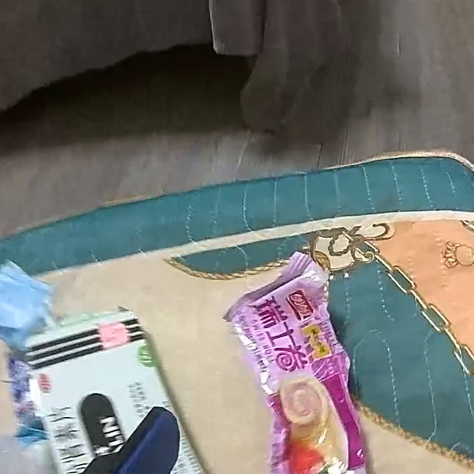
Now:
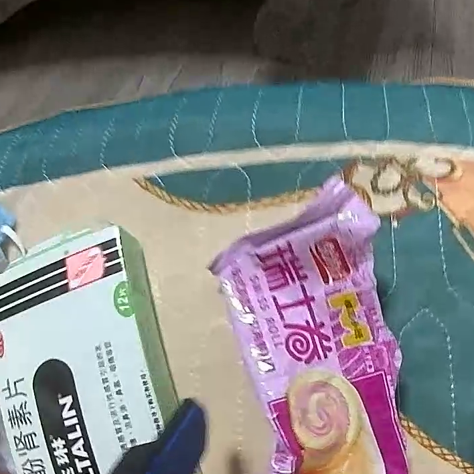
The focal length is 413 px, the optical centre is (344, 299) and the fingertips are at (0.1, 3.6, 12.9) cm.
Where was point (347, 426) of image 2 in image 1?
[321, 411]
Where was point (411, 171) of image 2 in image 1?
[356, 236]
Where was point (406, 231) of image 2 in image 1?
[355, 279]
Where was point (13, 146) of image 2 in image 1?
[63, 235]
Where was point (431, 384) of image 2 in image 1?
[378, 380]
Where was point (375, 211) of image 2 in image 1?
[331, 268]
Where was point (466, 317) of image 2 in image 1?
[400, 333]
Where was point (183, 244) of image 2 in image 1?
[204, 304]
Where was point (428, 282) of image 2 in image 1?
[372, 313]
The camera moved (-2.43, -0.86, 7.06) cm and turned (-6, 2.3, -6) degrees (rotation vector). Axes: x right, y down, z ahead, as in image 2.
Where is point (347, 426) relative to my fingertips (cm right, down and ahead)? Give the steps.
Same point in image 1: (321, 411)
Lens distortion: small
Without the rotation = (321, 411) rotated by (6, -2.3, 6) degrees = (296, 362)
Shift in y = 362 - 426 = -64 px
Pixels from centre = 362 - 299 = 63 px
Depth = (focal length × move down - pixels from centre × move ahead) / shift = (413 × (-0.86) - 63 × 7.06) / (-64) = (-355.18 - 444.78) / (-64) = -799.96 / (-64) = 12.5 cm
Right of the camera ≈ 0.1 cm
Down from the camera ≈ 4.0 cm
From the fingertips = (right, down, depth) - fingertips = (0.1, 4.0, 12.5) - (0.1, 3.6, 12.9) = (0.0, 0.4, -0.4) cm
Is that point where the fingertips would close? yes
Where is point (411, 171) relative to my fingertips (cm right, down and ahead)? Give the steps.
Same point in image 1: (356, 236)
Lens distortion: small
Without the rotation = (356, 236) rotated by (6, -2.3, 6) degrees = (348, 192)
Shift in x = 348 - 411 = -63 px
Pixels from centre = 348 - 344 = 4 px
Depth = (focal length × move right - pixels from centre × move ahead) / shift = (413 × (-2.43) - 4 × 7.06) / (-63) = (-1003.59 - 28.24) / (-63) = -1031.83 / (-63) = 16.4 cm
Right of the camera ≈ 2.8 cm
Down from the camera ≈ -5.3 cm
From the fingertips = (right, down, depth) - fingertips = (2.8, -5.3, 16.4) - (0.1, 3.6, 12.9) = (2.7, -8.9, 3.5) cm
Is that point where the fingertips would close? no
